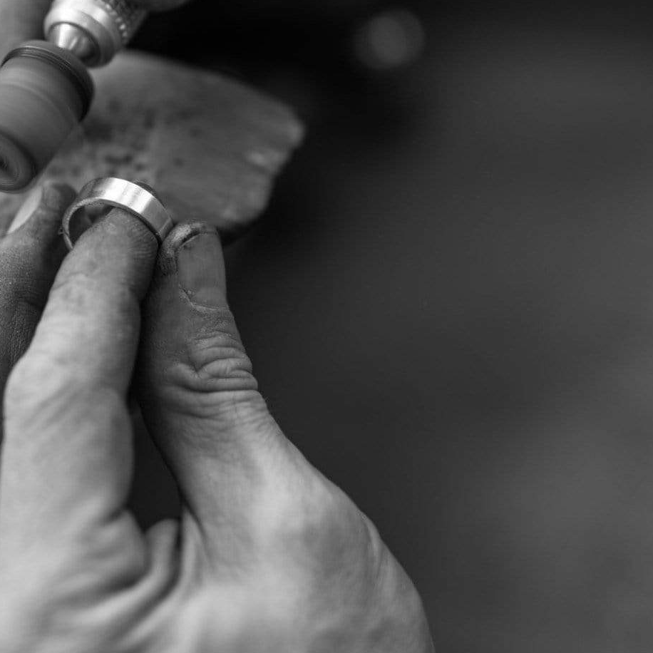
The rotary polishing tool lies at roughly 0.36 meters from the camera.
Between the wooden block at pixel (119, 135) and the polished ring, the object deeper in the scene is the wooden block.
A straight line from the rotary polishing tool at pixel (46, 80) to the wooden block at pixel (119, 135) would be 0.05 meters long.
The point at (184, 285) lies at a distance from the polished ring at pixel (114, 199) of about 0.02 meters.
Between the point at (474, 395) and the point at (184, 285), the one lying at greater depth is the point at (474, 395).
As the crow flies, the point at (390, 265) to the point at (474, 395) is 0.05 meters.
The point at (612, 417) sits 0.48 meters from the camera.
